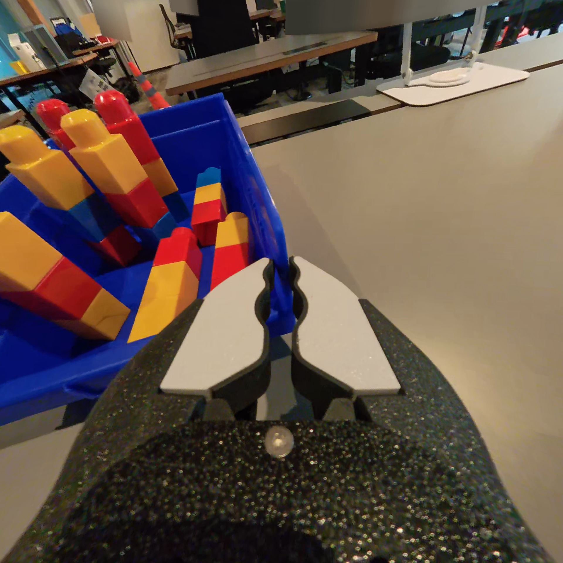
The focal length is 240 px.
[request] How far does the camera sit from the white board located at (451, 85) in metres? Tell me briefly.
[reply] Roughly 0.444 metres.
[request] Find which of the point at (75, 324) and the blue bin located at (182, 134) lies farther from the camera. Answer in a sentence.
[reply] I'd go with the blue bin located at (182, 134).
[request] Checking: how far is the point at (388, 214) from my camera right now in metres? Answer in a sentence.
[reply] It's about 0.259 metres away.
[request] Need to know the nearer one: the point at (269, 101) or the point at (366, 76). Tell me briefly.
[reply] The point at (366, 76), by the look of it.
